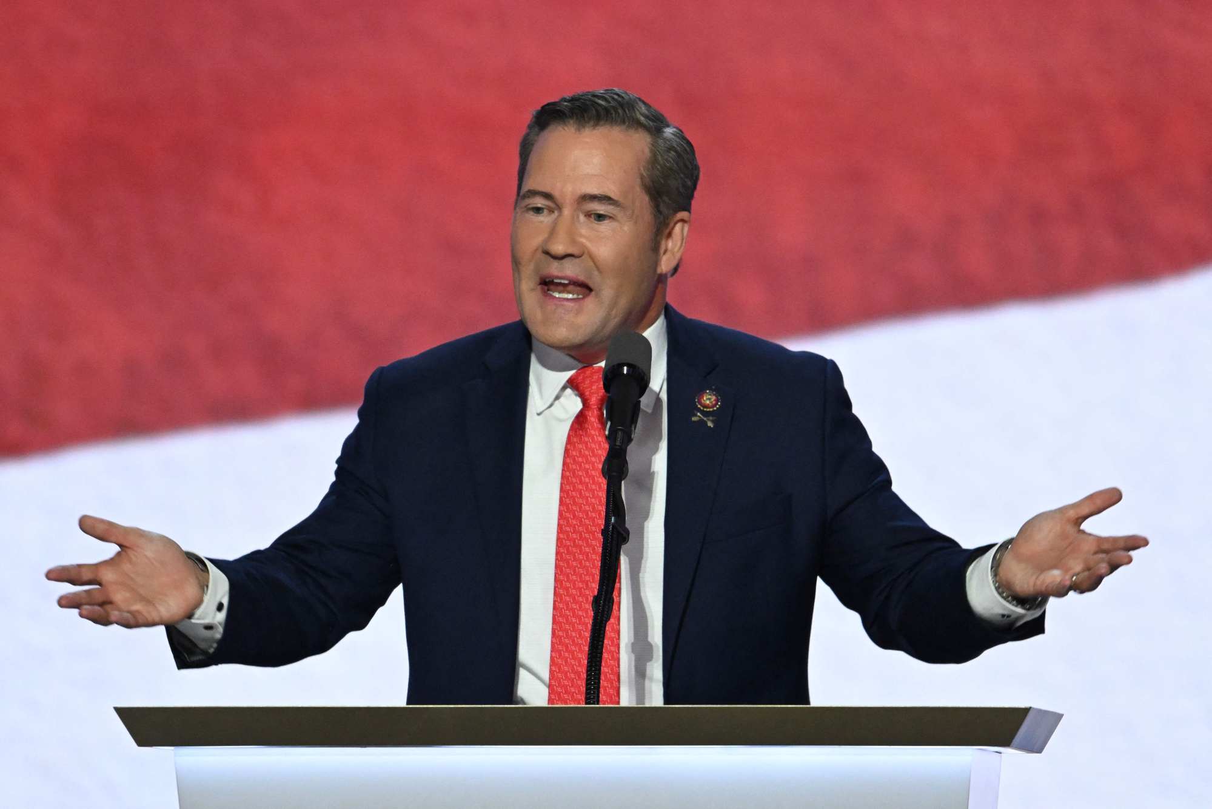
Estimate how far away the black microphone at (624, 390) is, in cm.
1143.3
